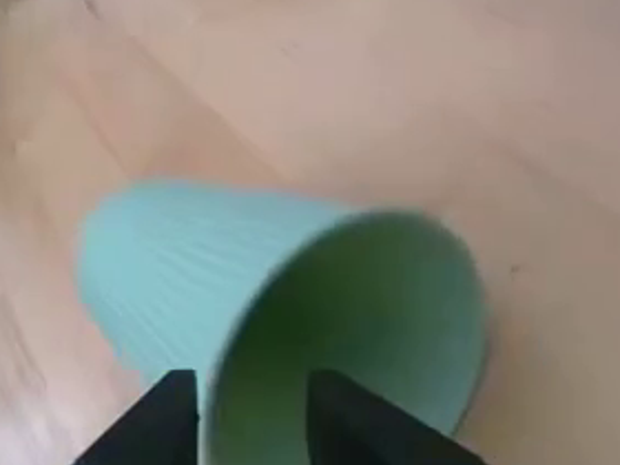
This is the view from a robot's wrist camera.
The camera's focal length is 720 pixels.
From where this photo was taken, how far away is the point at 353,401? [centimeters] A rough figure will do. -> 9 cm.
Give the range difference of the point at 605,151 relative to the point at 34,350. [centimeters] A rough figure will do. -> -12 cm.
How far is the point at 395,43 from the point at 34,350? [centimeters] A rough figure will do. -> 20 cm.
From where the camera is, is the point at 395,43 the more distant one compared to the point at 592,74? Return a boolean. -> True
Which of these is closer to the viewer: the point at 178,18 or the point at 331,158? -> The point at 331,158.
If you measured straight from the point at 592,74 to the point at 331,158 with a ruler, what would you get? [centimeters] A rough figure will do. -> 8 cm.
